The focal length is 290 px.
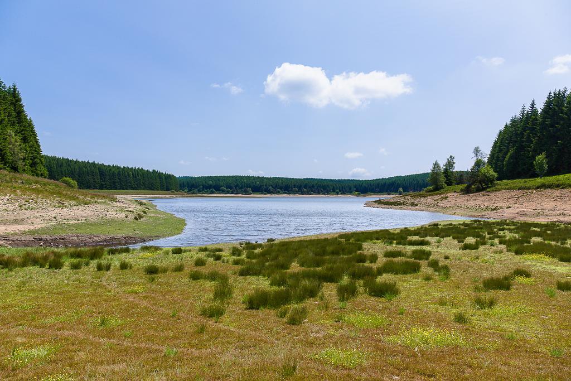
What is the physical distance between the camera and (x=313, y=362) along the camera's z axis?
19.7ft

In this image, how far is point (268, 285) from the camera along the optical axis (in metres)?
12.2

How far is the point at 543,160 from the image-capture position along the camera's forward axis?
75.3 meters

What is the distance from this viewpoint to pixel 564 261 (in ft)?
49.1

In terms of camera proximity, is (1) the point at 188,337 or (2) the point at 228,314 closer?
(1) the point at 188,337

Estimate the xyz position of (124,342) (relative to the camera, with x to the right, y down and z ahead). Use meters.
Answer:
(-3.81, 3.60, 6.99)

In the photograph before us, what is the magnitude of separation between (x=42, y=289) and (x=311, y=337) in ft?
35.7

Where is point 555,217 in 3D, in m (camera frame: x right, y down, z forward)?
(36.96, 3.75, 40.44)

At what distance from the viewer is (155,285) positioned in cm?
1254

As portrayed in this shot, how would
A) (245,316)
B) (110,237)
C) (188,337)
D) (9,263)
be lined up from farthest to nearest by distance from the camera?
(110,237) > (9,263) > (245,316) > (188,337)

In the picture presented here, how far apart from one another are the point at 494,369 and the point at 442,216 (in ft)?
198

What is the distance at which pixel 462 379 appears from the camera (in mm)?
5344

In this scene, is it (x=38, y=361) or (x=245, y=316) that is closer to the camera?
(x=38, y=361)

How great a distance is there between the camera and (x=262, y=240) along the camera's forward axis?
31.2m

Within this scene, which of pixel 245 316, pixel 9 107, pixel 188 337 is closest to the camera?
pixel 188 337

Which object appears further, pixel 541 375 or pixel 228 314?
pixel 228 314

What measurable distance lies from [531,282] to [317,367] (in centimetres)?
1038

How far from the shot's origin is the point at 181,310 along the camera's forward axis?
943cm

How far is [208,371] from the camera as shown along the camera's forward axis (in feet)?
18.7

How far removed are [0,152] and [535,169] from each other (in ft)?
410

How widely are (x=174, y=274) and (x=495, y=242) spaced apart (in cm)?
2192

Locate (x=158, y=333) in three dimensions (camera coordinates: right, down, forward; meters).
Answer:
(-3.25, 3.67, 7.55)

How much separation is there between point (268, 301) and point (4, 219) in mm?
31003
